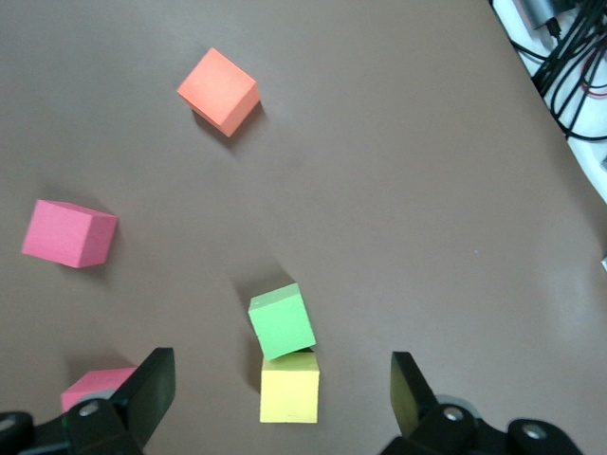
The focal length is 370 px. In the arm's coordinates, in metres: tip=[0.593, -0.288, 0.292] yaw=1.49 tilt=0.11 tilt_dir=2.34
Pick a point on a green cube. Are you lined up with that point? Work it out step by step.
Green cube: pixel (277, 312)
Going straight down, the gripper lands at: (281, 280)
Error right in the picture ≈ -0.006 m
Error up in the picture ≈ -0.027 m
Picture right, in the arm's axes = (cos(yaw), sin(yaw)) = (cos(1.49), sin(1.49)) = (0.081, 0.997)
Picture up, in the arm's axes = (-sin(yaw), cos(yaw)) = (-0.997, 0.081)
Move = error right × picture right + error up × picture up = -0.006 × (0.081, 0.997) + (-0.027) × (-0.997, 0.081) = (0.026, -0.008) m
Goal = tip + move = (0.593, -0.288) + (0.026, -0.008) = (0.619, -0.296) m
Length of the move = √(0.026² + (-0.008)²) = 0.027 m
Lined up (within 0.02 m)? 0.027 ≥ 0.02, so no
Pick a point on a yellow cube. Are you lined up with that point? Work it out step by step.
Yellow cube: pixel (289, 376)
Going straight down, the gripper lands at: (281, 280)
Error right in the picture ≈ 0.006 m
Error up in the picture ≈ -0.099 m
Picture right, in the arm's axes = (cos(yaw), sin(yaw)) = (cos(1.49), sin(1.49)) = (0.081, 0.997)
Picture up, in the arm's axes = (-sin(yaw), cos(yaw)) = (-0.997, 0.081)
Move = error right × picture right + error up × picture up = 0.006 × (0.081, 0.997) + (-0.099) × (-0.997, 0.081) = (0.099, -0.002) m
Goal = tip + move = (0.593, -0.288) + (0.099, -0.002) = (0.692, -0.290) m
Length of the move = √(0.099² + (-0.002)²) = 0.099 m
Lined up (within 0.02 m)? 0.099 ≥ 0.02, so no
